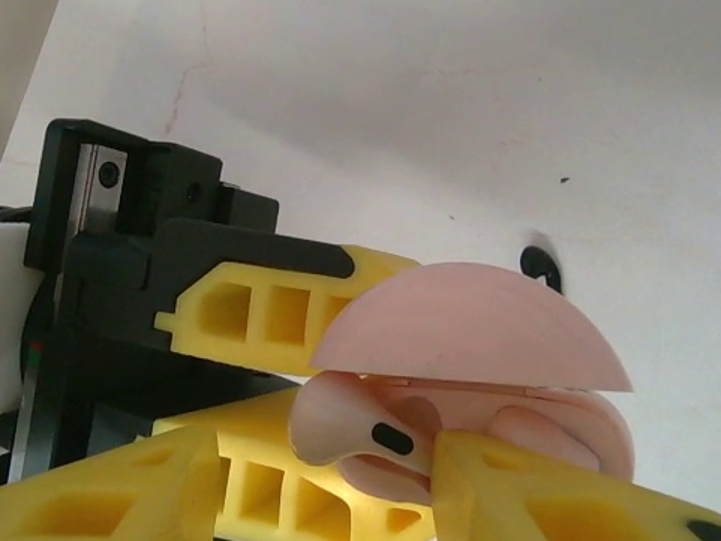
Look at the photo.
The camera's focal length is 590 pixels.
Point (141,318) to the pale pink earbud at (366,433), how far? 51 mm
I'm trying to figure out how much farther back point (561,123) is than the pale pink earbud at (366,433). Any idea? 178 mm
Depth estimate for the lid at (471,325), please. 83 mm
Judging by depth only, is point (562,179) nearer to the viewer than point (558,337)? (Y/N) N
